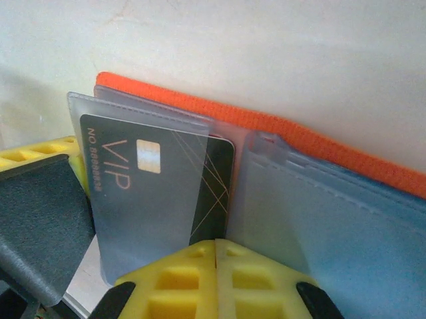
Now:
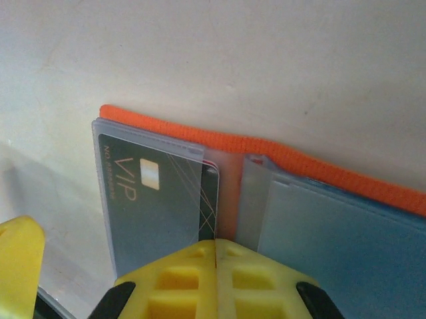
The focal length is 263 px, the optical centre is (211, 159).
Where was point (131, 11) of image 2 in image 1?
out of view
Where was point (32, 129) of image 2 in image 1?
hidden
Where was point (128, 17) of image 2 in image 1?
out of view
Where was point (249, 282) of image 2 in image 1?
moved
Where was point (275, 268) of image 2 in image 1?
on the gripper
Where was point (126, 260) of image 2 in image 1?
hidden
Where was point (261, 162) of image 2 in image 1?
moved
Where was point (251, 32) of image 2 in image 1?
out of view
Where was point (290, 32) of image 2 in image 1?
out of view
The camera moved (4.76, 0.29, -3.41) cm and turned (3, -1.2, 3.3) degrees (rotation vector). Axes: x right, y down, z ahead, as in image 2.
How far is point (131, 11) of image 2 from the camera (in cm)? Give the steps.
Match in image 1: out of view, so can't triangulate
Depth ~ 8.7 cm
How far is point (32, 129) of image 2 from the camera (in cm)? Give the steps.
Match in image 1: hidden, so can't triangulate
Depth ~ 15.3 cm
